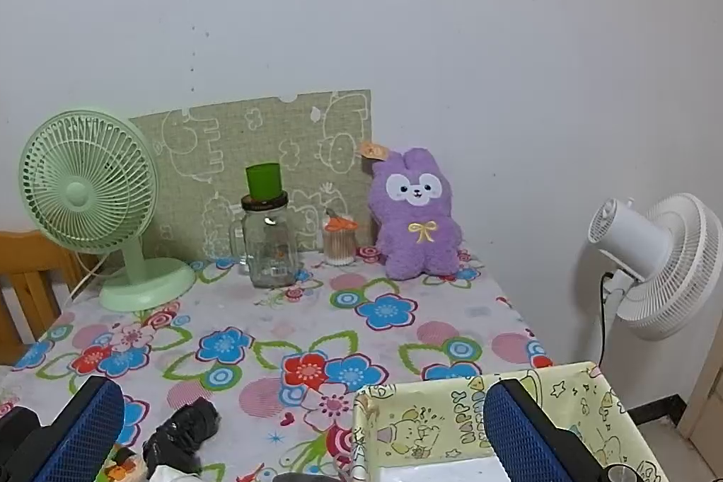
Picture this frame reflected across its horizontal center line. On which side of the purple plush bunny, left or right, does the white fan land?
Right.
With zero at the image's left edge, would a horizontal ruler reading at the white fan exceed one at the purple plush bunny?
Yes.
